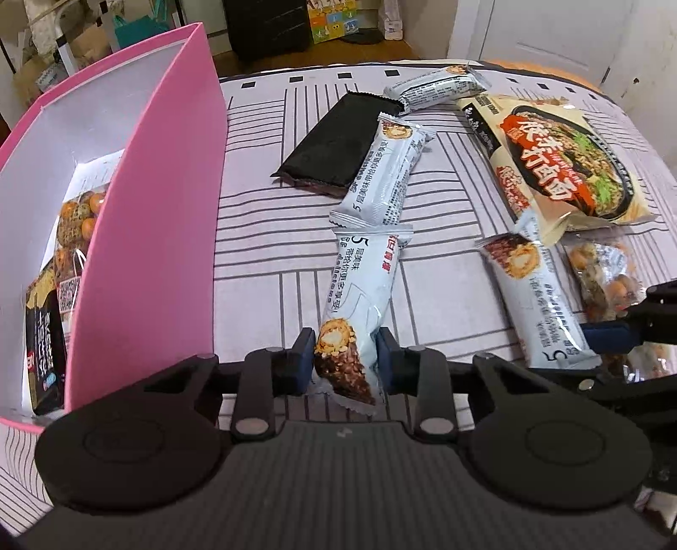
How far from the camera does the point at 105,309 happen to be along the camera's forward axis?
0.077m

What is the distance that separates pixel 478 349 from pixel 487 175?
5.62 inches

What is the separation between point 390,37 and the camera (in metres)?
1.316

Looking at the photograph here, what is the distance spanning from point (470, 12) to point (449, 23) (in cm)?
10.3

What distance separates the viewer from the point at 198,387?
74 mm

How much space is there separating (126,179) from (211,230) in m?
0.106

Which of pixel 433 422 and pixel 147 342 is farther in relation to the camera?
pixel 147 342

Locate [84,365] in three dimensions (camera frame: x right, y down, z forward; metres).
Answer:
(-0.071, 0.029, 0.062)

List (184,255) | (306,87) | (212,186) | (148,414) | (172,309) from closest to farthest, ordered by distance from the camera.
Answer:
(148,414)
(172,309)
(184,255)
(212,186)
(306,87)

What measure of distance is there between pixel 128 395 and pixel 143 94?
0.945 ft

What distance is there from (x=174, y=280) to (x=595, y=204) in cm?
26.3

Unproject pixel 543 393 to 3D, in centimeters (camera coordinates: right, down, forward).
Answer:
(5.1, 3.4, 6.3)

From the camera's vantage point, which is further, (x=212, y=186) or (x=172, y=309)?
(x=212, y=186)

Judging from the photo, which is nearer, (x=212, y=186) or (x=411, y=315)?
(x=411, y=315)

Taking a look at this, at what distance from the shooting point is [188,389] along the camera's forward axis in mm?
73

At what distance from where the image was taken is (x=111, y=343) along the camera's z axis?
7.7cm

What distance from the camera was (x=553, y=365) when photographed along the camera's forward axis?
128 millimetres

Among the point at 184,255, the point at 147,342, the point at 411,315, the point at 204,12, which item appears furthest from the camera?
the point at 204,12

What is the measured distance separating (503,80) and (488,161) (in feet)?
0.603

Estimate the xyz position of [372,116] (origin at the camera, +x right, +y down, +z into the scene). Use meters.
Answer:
(0.026, -0.120, 0.243)

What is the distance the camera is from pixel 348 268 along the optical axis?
0.521ft

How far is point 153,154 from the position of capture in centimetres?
11.9

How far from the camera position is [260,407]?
2.71 inches
